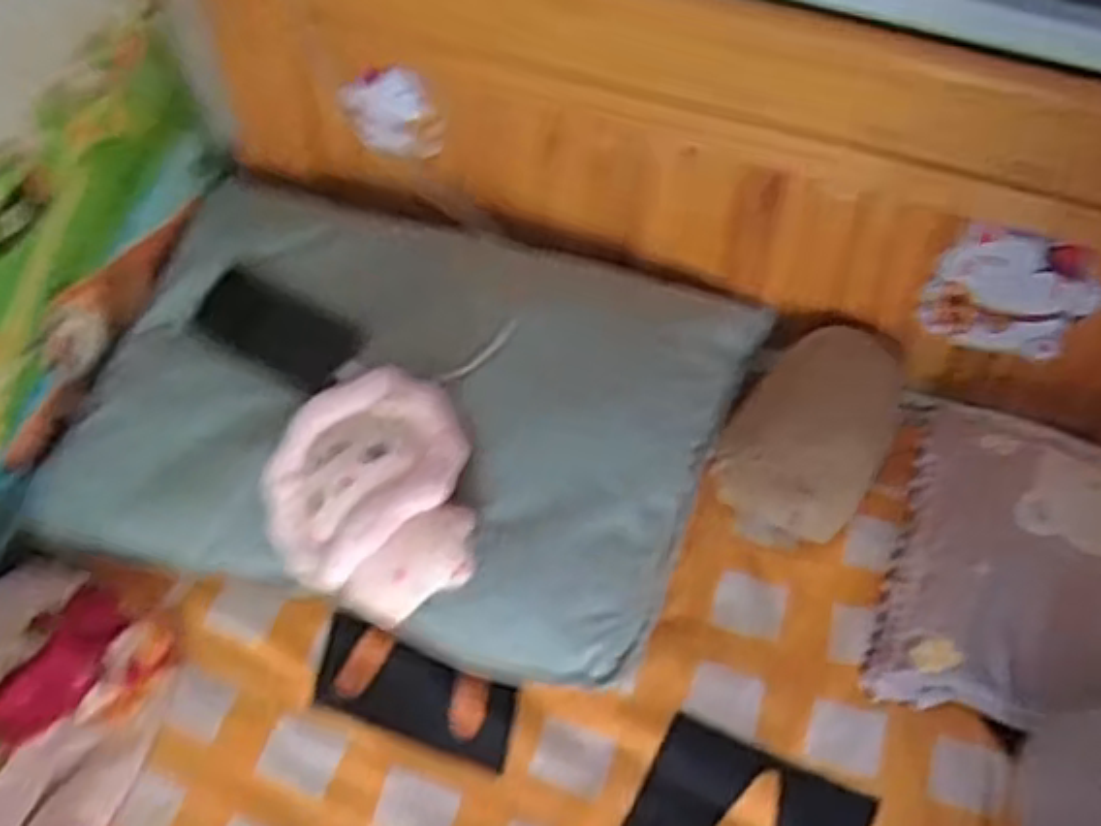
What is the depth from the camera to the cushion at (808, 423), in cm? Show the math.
Edge pixels: (870, 332), (747, 538)
Real size parallel to the image plane: about 22.9 cm
Size in pixels = sqrt((870 - 747)^2 + (538 - 332)^2) = 240 px
Focal length: about 1130 px
Distance = focal length * real size / size in pixels = 1130 * 22.9 / 240 = 107.8 cm
